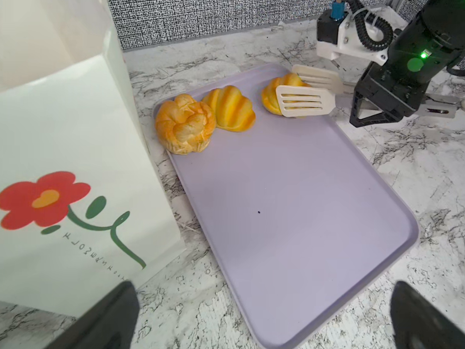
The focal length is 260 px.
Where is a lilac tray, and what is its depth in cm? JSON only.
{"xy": [280, 211], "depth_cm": 35.6}
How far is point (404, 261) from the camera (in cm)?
34.4
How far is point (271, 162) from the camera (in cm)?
39.5
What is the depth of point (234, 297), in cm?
28.8
